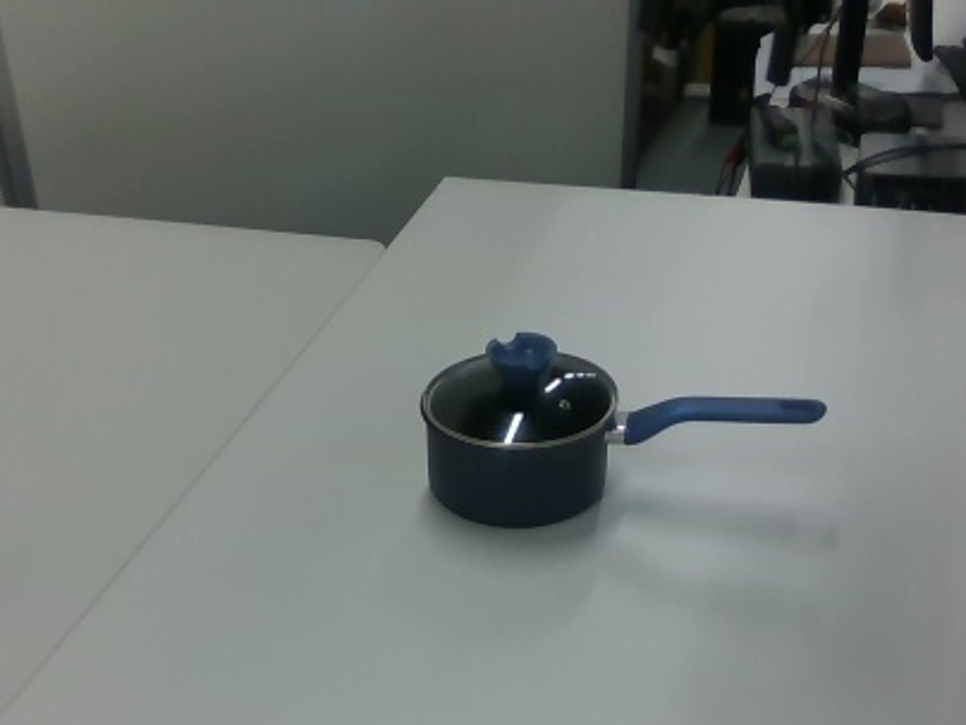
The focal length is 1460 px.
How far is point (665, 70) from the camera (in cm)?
106.7
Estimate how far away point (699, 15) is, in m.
1.040
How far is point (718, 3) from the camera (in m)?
1.037
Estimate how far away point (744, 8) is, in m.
1.054
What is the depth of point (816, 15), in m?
1.078
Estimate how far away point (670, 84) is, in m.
1.073
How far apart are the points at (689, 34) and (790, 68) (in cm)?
10.0
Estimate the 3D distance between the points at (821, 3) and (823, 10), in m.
0.006
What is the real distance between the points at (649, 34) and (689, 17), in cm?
3.1
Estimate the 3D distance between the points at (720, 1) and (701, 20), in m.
0.018
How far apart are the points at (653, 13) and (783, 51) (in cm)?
11.4
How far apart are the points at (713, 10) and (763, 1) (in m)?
0.046
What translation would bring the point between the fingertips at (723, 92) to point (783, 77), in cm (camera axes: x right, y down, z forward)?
4.5, -1.1, -0.1
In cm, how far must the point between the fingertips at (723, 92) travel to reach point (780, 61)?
4.8
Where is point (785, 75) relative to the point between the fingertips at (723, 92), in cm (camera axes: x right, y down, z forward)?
4.7, -1.2, -0.1
